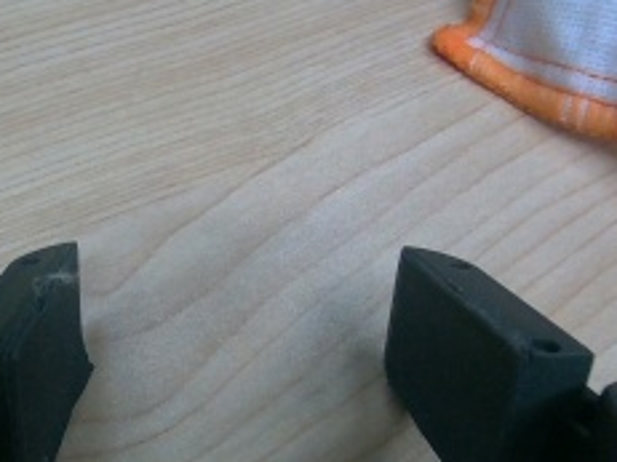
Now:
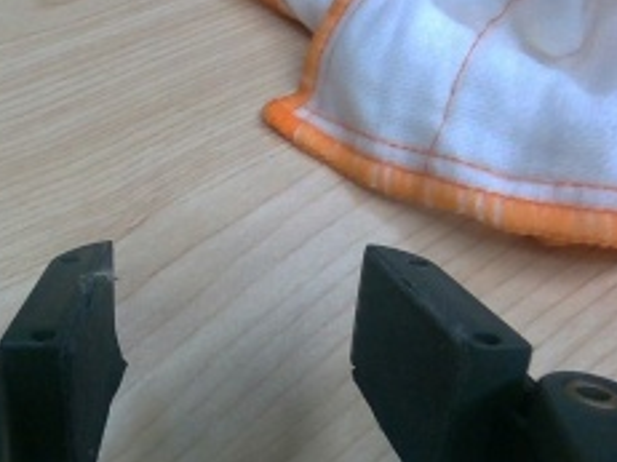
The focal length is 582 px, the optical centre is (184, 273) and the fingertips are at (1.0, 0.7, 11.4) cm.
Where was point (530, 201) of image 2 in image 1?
out of view
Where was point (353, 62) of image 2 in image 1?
out of view
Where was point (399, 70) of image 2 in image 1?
out of view
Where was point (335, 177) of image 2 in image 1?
[515, 110]
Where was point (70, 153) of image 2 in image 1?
[224, 67]
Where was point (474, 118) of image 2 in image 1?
out of view
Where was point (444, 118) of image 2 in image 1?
out of view
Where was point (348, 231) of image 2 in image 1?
[531, 167]
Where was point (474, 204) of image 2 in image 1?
out of view
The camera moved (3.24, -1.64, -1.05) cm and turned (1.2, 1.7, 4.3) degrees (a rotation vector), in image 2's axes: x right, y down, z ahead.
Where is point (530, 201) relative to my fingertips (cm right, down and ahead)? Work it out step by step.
In image 1: out of view, so can't triangulate
Depth by eye ≈ 12.7 cm
Right of the camera = (x - centre x) × depth / focal length = (530 - 184) × 12.7 / 582 = 7.6 cm
Down from the camera = (y - centre y) × depth / focal length = (201 - 273) × 12.7 / 582 = -1.6 cm
From the fingertips = (right, down, depth) - fingertips = (7.6, -1.6, 12.7) - (1.0, 0.7, 11.4) = (6.6, -2.3, 1.3) cm
Between the fingers? no
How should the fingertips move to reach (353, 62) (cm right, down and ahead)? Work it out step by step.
In image 1: out of view, so can't triangulate
Depth by eye ≈ 14.6 cm
Right of the camera = (x - centre x) × depth / focal length = (353 - 184) × 14.6 / 582 = 4.2 cm
Down from the camera = (y - centre y) × depth / focal length = (62 - 273) × 14.6 / 582 = -5.3 cm
From the fingertips = (right, down, depth) - fingertips = (4.2, -5.3, 14.6) - (1.0, 0.7, 11.4) = (3.2, -6.0, 3.2) cm
Between the fingers? no
